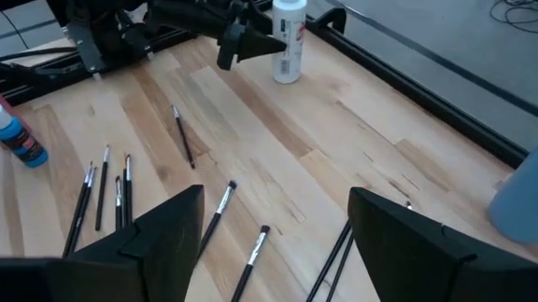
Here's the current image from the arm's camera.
Q1. Tell me: which way should the gripper move sideways to avoid the white-capped bottle at [290, 1], left or right?
A1. left

Q2. To line up with the gripper, should the paint bottle at [7, 128] travel right or left across the picture?
A2. right

Q3. Which vertical direction in the image should the gripper move in to avoid contact with the white-capped bottle at [290, 1]?
A3. down

Q4. In the photo, compared with the white-capped bottle at [290, 1], is the paint bottle at [7, 128] down or up?
A4. down

